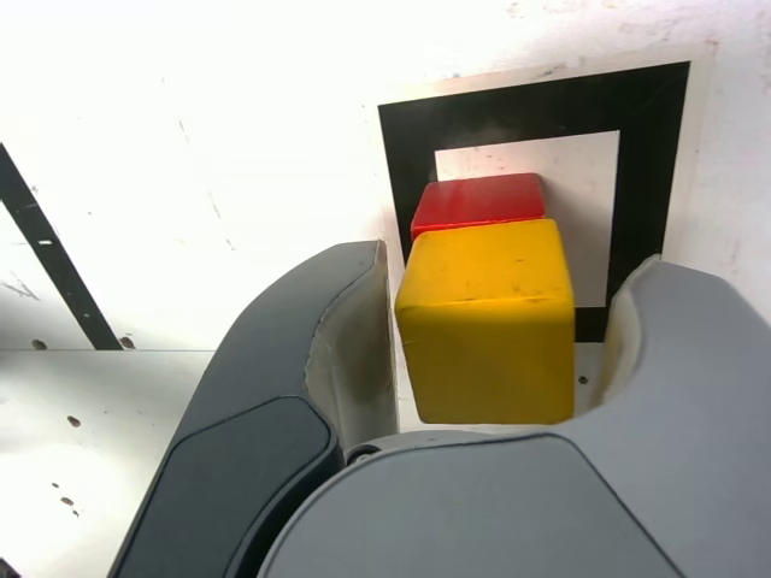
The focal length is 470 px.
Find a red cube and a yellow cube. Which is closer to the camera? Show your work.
Red cube: at (477, 201), depth ≈ 15.0 cm
Yellow cube: at (488, 319), depth ≈ 10.8 cm
Compare the depths: 10.8 < 15.0
Closer to the camera: yellow cube
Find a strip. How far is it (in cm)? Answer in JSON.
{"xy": [35, 240], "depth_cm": 23.4}
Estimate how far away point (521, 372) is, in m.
0.114
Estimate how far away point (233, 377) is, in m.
0.080
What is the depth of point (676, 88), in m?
0.145
